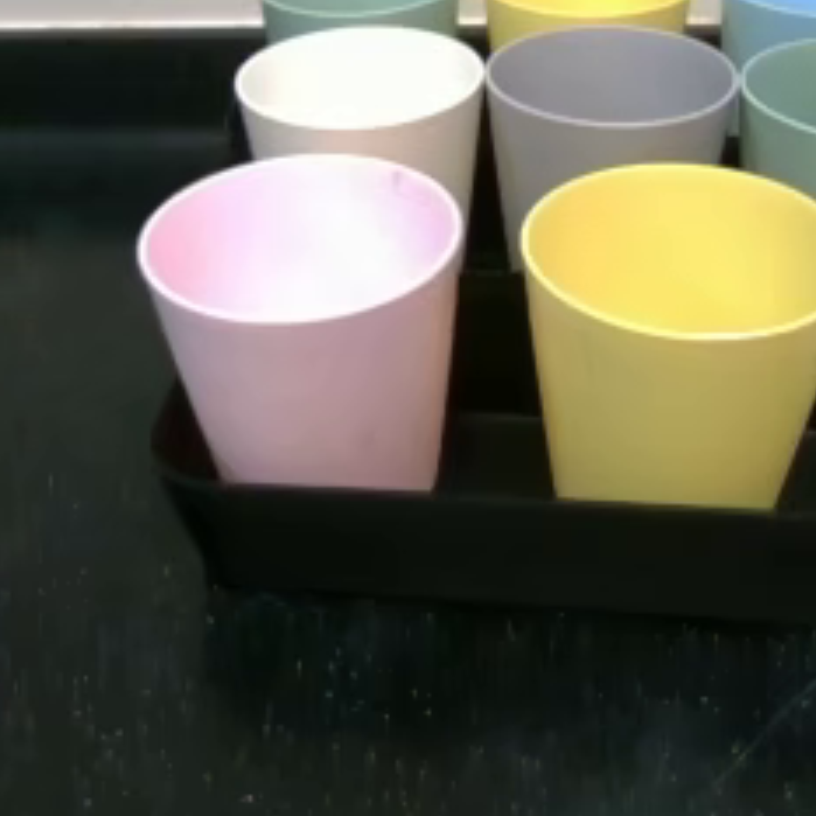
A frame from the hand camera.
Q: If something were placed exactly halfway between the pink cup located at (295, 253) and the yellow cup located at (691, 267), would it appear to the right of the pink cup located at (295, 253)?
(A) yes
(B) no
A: (A)
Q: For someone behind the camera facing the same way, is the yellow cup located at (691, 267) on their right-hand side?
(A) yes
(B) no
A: (A)
